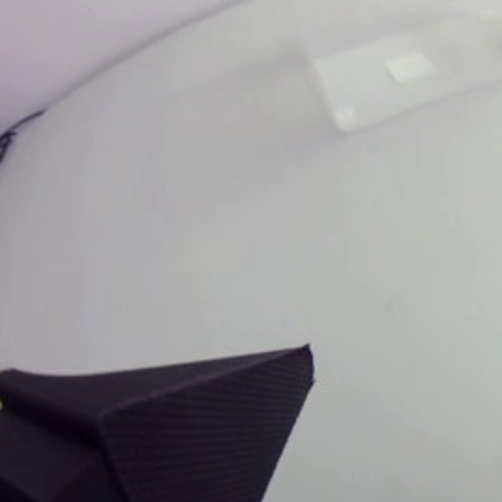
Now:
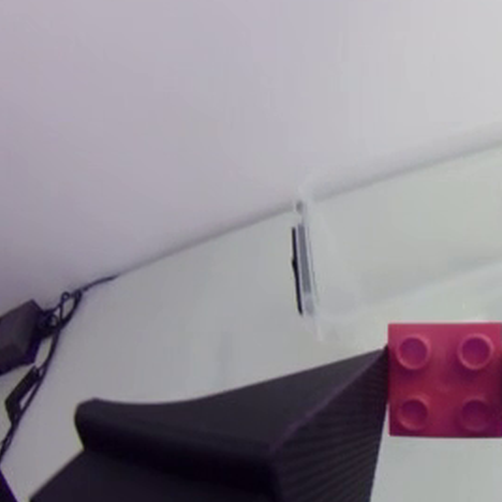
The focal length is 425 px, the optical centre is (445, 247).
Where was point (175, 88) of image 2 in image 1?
out of view
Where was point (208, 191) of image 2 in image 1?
[145, 1]
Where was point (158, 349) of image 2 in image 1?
[85, 149]
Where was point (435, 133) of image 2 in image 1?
out of view
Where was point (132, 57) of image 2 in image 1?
out of view
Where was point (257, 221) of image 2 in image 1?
[191, 29]
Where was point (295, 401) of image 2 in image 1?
on the gripper
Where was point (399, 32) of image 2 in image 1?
out of view
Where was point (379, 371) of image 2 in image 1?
on the gripper
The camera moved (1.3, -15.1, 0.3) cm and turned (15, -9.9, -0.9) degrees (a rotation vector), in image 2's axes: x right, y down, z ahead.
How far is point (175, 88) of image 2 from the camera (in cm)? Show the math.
Match in image 1: out of view, so can't triangulate
Depth by eye ≈ 46.3 cm
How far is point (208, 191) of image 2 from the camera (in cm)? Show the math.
Match in image 1: (145, 1)
Lens distortion: too large to triangulate
Depth by eye ≈ 57.9 cm
